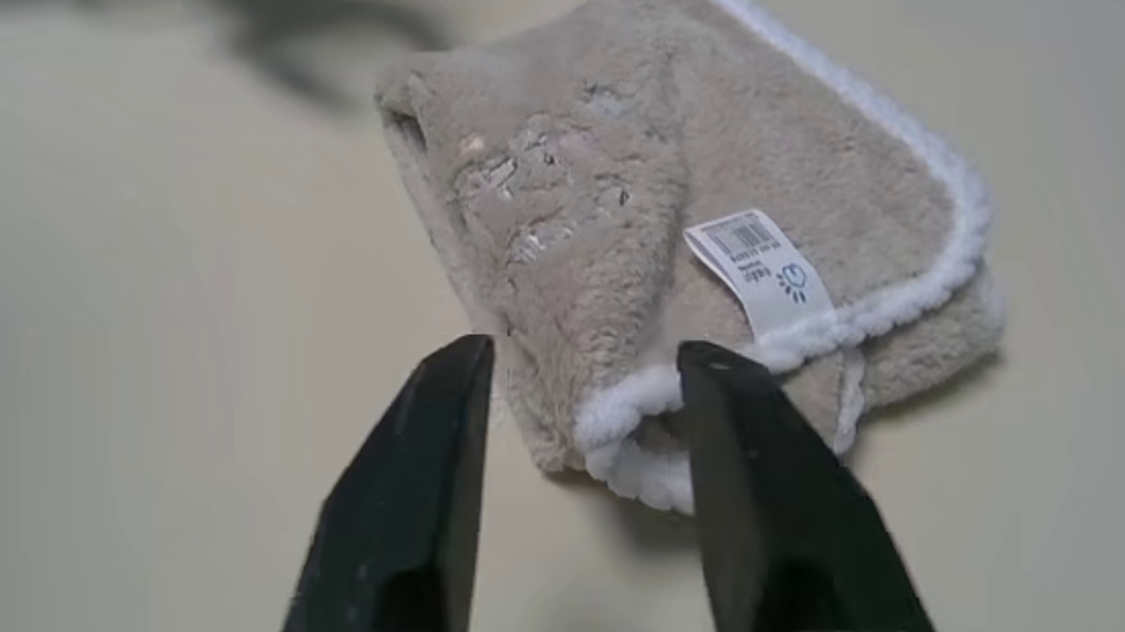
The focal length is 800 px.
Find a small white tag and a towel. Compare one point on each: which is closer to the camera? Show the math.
Small white tag: pixel (781, 292), depth: about 19.2 cm
Towel: pixel (563, 149), depth: about 21.9 cm
Depths: 19.2 < 21.9
Closer: small white tag
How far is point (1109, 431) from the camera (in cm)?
20.2
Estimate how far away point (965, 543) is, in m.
0.178
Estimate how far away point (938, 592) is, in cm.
17.0
